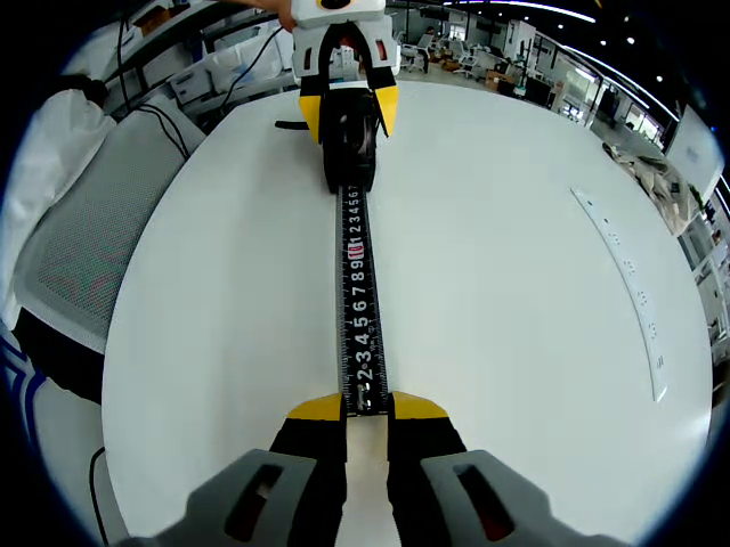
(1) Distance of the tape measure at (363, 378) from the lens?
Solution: 11.7 centimetres
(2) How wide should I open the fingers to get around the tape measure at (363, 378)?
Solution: 2.2 centimetres
